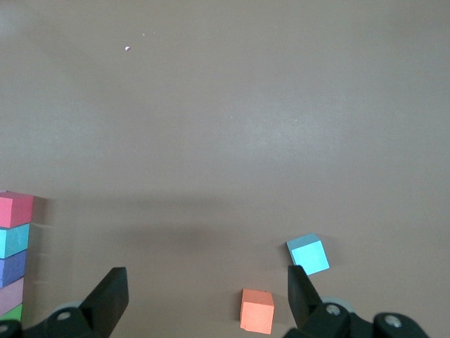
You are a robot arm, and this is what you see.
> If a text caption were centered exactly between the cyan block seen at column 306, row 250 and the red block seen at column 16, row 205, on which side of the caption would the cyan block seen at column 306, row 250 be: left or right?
right
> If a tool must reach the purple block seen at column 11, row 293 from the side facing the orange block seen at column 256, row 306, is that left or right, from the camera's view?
right
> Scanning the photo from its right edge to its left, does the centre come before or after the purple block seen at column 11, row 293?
before
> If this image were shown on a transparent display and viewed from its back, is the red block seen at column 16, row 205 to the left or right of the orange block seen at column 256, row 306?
right
